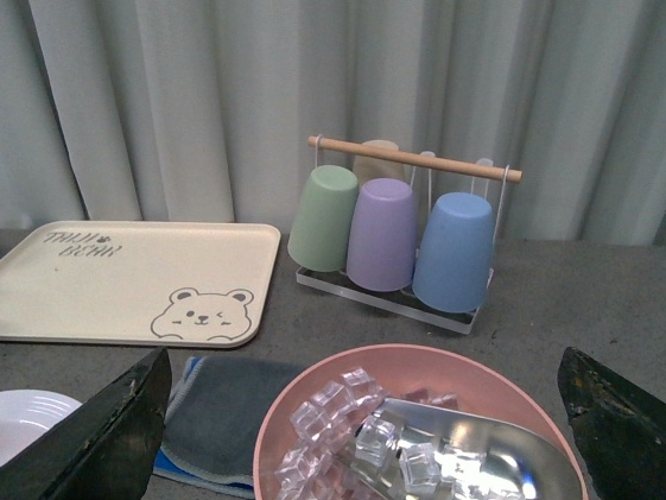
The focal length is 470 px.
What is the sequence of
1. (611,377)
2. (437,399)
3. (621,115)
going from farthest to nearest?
(621,115) > (437,399) > (611,377)

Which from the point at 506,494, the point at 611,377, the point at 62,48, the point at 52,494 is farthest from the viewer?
the point at 62,48

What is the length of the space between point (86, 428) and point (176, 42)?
0.607 m

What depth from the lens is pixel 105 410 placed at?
0.250 ft

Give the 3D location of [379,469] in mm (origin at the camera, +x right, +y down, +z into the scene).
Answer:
(31, 149, 320)

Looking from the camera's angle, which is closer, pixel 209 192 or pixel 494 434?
pixel 494 434

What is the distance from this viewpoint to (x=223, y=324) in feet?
1.791

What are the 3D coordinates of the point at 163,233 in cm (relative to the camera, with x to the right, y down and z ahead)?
(-26.7, -2.6, 73.3)

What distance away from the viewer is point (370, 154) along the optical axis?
1.844 feet

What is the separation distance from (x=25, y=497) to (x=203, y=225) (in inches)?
27.57

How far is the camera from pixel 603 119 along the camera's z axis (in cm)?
65.1

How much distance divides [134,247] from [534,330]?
55.5cm

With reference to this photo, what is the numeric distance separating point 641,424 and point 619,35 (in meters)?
0.664

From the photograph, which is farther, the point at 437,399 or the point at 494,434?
the point at 437,399

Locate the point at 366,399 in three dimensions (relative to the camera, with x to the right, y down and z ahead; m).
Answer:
(0.025, 0.114, 0.359)

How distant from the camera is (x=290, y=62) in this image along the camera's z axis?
1.990 feet

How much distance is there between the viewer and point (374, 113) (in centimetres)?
66.9

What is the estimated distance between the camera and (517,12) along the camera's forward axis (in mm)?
580

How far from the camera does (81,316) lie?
55.7cm

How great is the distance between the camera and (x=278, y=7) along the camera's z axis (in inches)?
22.60

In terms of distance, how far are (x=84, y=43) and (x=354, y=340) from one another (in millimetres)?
500

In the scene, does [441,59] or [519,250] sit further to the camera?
[519,250]

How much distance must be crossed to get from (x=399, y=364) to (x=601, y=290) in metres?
0.388
